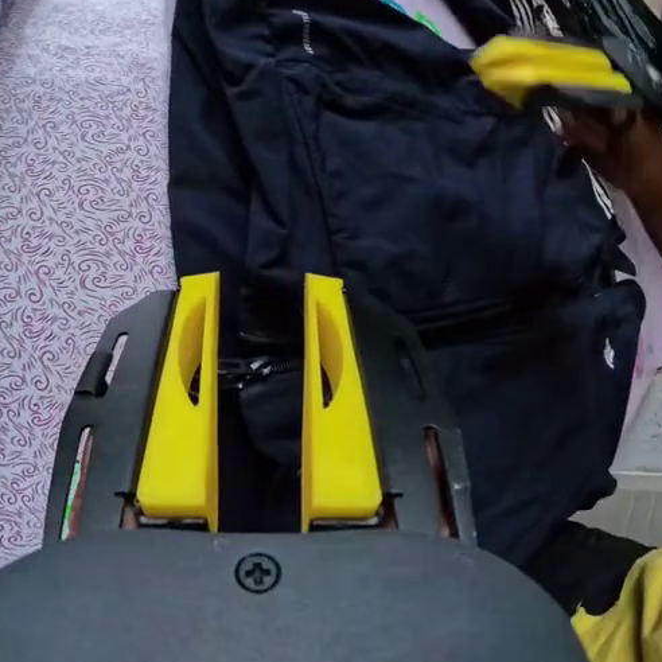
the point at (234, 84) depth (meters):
0.18
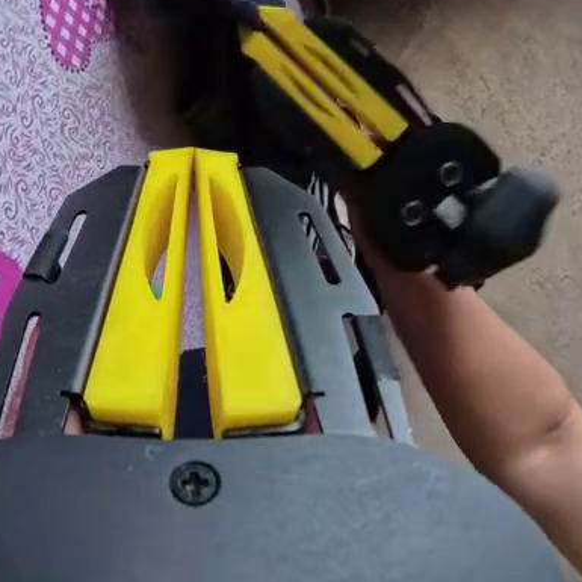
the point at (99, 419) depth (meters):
0.07
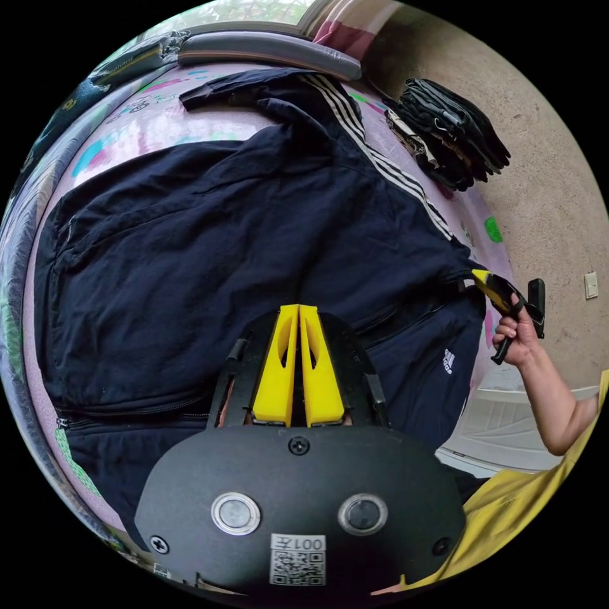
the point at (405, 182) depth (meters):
0.27
